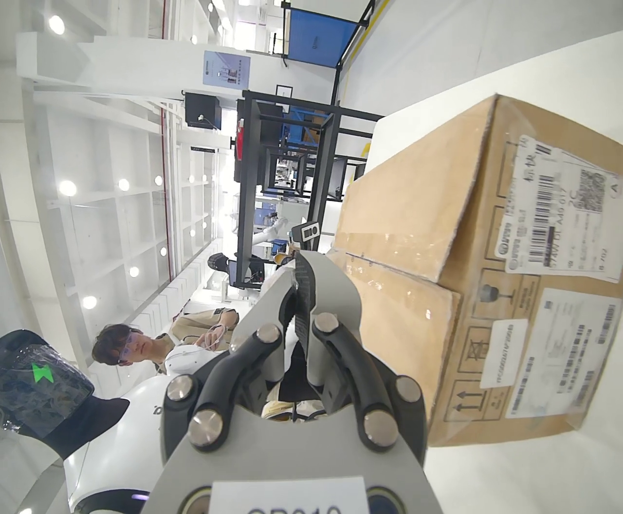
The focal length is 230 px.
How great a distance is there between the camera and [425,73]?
1.41 m

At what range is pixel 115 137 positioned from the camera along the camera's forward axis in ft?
12.30

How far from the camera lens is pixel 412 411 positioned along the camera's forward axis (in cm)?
6.3

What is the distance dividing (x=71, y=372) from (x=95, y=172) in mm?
4493

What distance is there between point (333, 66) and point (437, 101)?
4.02 meters

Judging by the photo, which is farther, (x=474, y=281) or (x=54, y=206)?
(x=54, y=206)

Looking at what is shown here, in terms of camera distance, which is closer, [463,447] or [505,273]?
[505,273]

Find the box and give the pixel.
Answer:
(536,302)

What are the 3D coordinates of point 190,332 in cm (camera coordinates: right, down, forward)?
(-54.3, 33.9, 109.1)

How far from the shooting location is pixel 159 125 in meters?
4.53

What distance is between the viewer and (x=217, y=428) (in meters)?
0.05

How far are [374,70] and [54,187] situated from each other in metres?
4.29

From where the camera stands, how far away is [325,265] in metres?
0.11

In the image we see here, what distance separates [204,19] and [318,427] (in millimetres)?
6098

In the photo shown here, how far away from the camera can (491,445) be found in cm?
26.2

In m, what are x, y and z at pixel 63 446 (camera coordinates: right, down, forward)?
(-0.477, 0.360, 0.413)

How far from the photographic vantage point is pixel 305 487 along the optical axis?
0.151 ft
